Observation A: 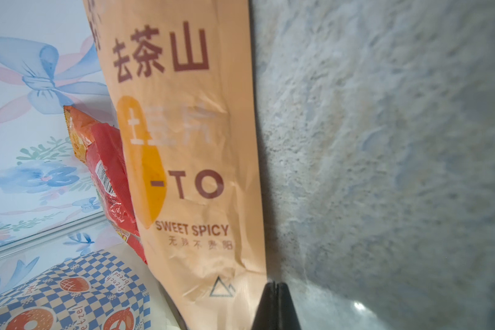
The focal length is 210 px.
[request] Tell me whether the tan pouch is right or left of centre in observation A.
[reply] left
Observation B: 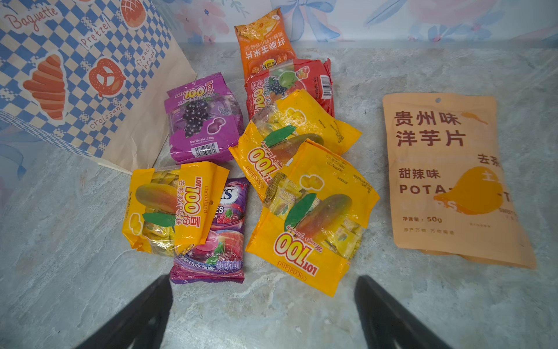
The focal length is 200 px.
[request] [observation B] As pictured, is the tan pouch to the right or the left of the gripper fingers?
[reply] right
